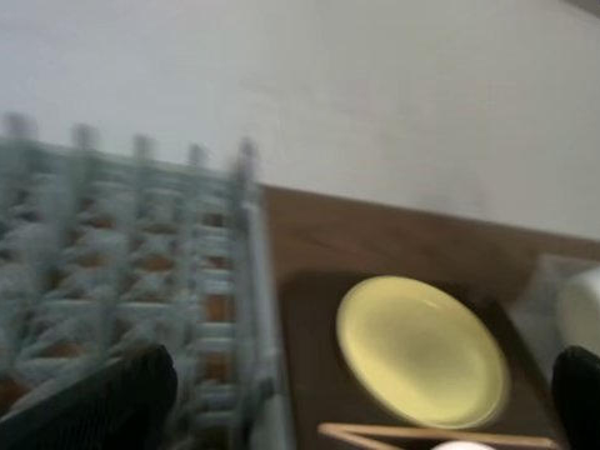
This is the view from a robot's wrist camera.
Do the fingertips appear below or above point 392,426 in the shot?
above
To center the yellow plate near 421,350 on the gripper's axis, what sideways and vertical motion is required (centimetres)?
right 6.7, then down 24.4
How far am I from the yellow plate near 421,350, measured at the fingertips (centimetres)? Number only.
36.7
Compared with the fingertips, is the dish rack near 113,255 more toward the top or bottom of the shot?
top
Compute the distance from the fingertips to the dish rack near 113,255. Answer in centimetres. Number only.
36.2
